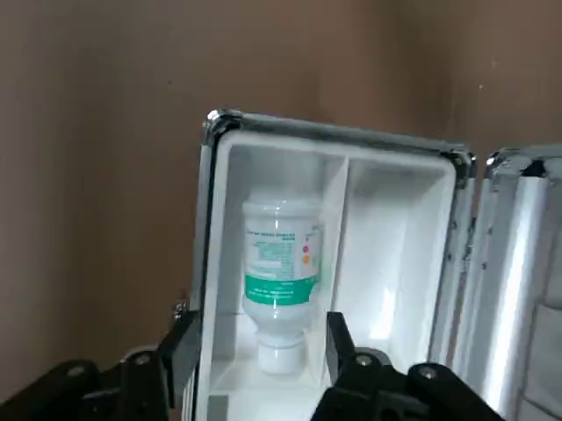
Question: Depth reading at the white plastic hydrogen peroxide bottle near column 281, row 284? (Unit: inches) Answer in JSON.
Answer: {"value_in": 7.2}

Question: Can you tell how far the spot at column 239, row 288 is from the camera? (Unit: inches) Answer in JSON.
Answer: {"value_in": 8.6}

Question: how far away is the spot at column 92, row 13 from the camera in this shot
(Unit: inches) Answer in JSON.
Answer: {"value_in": 10.0}

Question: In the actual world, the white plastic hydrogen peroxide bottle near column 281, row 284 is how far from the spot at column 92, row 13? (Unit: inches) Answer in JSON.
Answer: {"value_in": 9.7}

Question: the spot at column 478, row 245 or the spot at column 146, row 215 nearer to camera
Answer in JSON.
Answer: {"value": "spot at column 478, row 245"}

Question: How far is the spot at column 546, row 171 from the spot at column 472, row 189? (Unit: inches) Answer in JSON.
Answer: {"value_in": 1.6}

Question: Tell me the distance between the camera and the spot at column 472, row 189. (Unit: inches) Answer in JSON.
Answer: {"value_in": 8.0}

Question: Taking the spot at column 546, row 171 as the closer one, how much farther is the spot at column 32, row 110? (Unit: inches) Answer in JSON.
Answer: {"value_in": 2.3}

